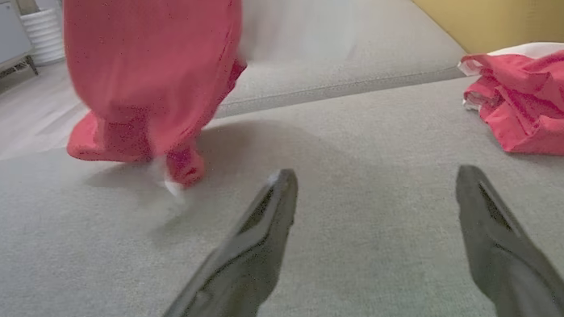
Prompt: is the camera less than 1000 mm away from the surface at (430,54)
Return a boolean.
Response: true

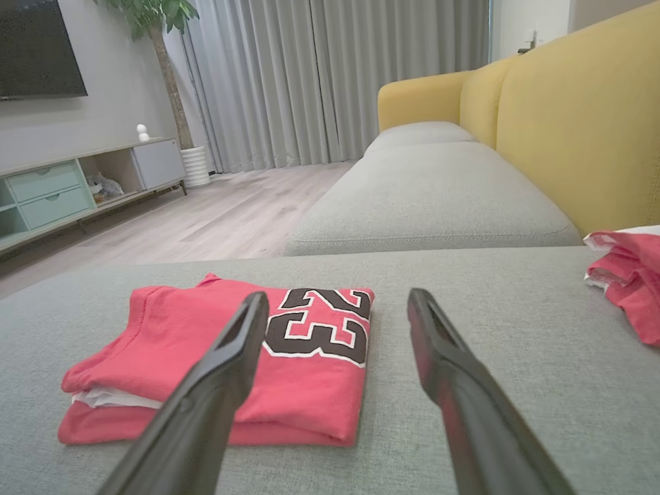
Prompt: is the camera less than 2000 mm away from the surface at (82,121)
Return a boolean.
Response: false

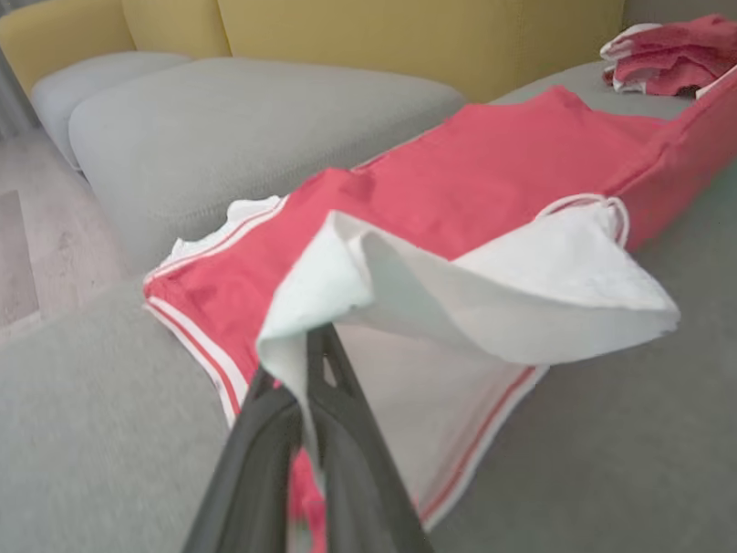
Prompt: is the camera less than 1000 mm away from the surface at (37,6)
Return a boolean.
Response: false

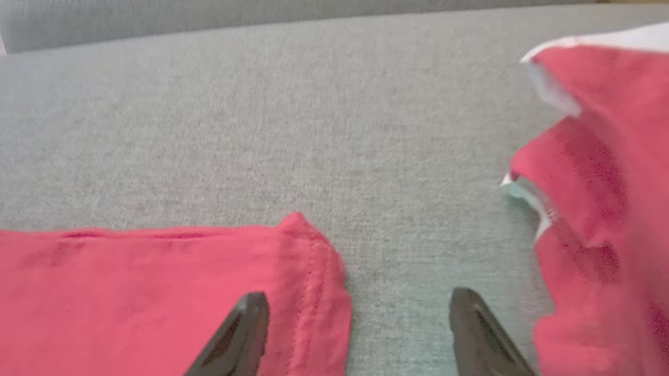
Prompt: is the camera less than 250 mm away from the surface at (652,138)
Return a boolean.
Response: true

